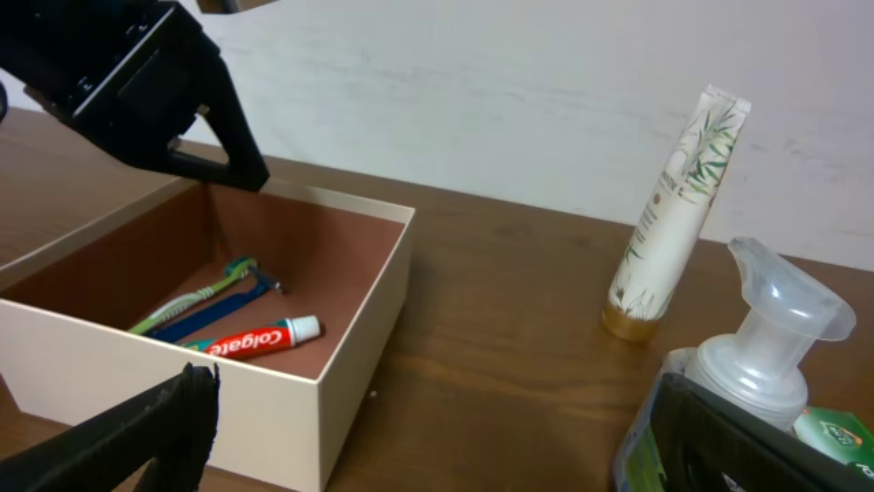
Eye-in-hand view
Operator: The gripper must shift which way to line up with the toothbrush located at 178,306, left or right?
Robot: Left.
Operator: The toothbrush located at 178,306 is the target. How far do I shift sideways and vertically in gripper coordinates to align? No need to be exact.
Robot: 20 centimeters to the left, 11 centimeters down.
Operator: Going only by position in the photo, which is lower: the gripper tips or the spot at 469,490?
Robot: The spot at 469,490.
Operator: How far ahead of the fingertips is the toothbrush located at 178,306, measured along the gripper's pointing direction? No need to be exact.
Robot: 21 centimeters.
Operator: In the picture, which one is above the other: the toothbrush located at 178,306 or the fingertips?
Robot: The toothbrush located at 178,306.
